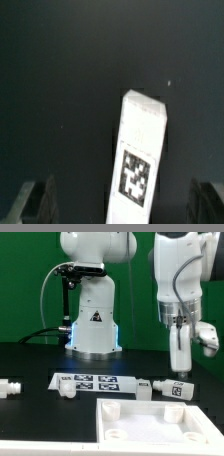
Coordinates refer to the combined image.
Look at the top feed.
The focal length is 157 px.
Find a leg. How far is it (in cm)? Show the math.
Pixel: (137, 150)
Endpoints: (115, 156), (159, 162)
Size in the image = √((159 − 115)² + (162 − 156)²) = 44 px
Physical size ≈ 3.1 cm
Depth = focal length × physical size / size in the image = 157 × 3.1 / 44 = 11.1 cm
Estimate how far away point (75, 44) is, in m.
0.15
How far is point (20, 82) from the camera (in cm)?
17.2
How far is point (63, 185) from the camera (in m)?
0.17
